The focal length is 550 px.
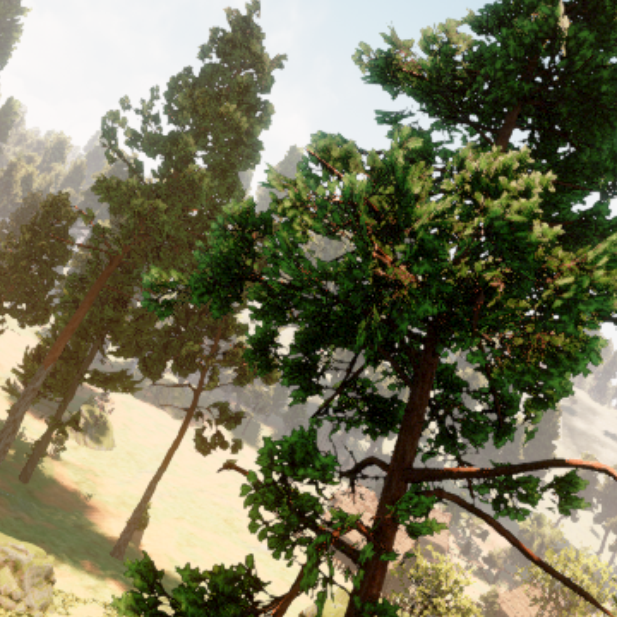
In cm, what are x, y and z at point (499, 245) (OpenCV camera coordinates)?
(207, -71, 608)

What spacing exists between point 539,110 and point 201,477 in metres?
78.4

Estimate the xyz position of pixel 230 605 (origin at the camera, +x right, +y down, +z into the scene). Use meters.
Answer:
(-0.91, 3.35, 6.57)

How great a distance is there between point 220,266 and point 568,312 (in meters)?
5.41

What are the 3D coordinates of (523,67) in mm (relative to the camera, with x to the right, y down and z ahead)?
(3976, -4503, 10054)

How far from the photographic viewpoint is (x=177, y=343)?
139 ft

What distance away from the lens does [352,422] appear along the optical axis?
13.1 meters

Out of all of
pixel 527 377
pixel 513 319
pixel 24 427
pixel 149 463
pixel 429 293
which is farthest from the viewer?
pixel 149 463

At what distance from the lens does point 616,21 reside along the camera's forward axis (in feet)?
32.9

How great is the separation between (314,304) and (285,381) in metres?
2.30

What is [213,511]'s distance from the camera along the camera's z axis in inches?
2790

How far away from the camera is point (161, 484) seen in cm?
7113

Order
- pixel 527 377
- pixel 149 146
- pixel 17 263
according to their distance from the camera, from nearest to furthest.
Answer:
pixel 527 377, pixel 149 146, pixel 17 263

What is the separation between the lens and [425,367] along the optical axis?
946 cm

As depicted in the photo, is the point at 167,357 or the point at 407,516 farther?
the point at 167,357

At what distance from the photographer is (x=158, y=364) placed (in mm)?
41157

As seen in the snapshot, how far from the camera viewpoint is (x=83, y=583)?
3610 centimetres

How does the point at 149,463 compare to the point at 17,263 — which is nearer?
the point at 17,263

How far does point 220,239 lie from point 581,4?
8.01m

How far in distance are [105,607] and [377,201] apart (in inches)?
1327

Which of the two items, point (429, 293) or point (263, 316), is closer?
point (429, 293)

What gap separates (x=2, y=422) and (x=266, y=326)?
61175mm

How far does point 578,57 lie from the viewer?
9.27 meters
